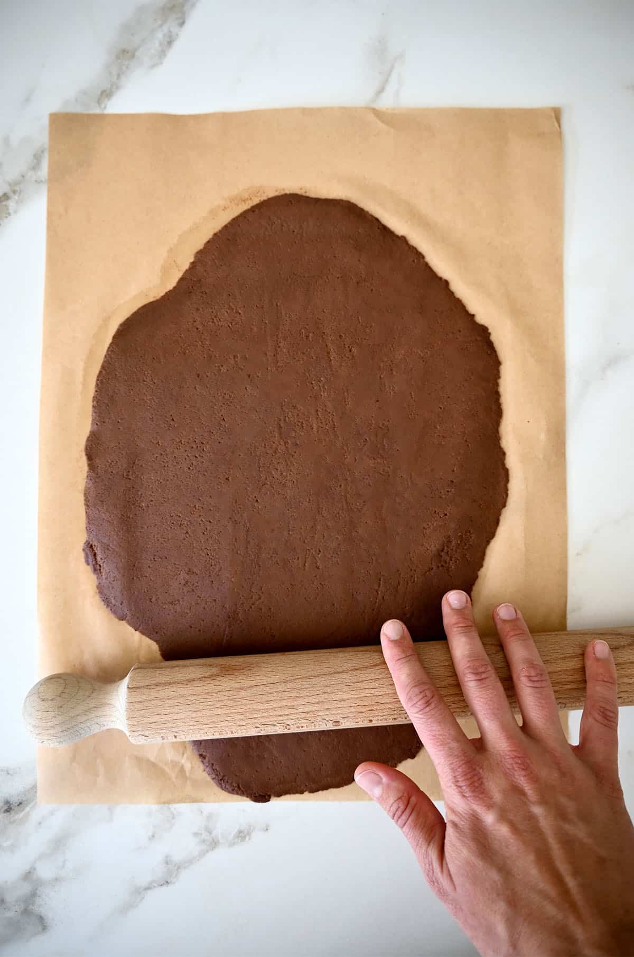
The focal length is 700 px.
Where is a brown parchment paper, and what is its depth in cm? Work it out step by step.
Location: (153, 243)
Endpoints: (38, 793), (449, 109)
Span in pixels = √((449 − 38)² + (793 − 109)²) = 798 px
Physical span ≈ 47.3 cm
Depth = focal length × physical span ÷ span in pixels = 700 × 47.3 ÷ 798 = 41.5 cm
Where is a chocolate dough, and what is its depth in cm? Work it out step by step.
Location: (295, 462)
Endpoints: (251, 797), (328, 199)
Span in pixels = √((328 − 251)² + (797 − 199)²) = 603 px
Physical span ≈ 35.1 cm
Depth = focal length × physical span ÷ span in pixels = 700 × 35.1 ÷ 603 = 40.7 cm
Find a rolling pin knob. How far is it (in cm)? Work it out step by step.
Location: (73, 708)
Endpoints: (23, 715), (124, 700)
Span in pixels = √((124 − 23)² + (715 − 700)²) = 102 px
Physical span ≈ 5.5 cm
Depth = focal length × physical span ÷ span in pixels = 700 × 5.5 ÷ 102 = 37.7 cm
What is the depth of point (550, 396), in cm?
41.6
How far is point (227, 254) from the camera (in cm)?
41.0
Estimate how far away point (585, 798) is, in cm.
32.5
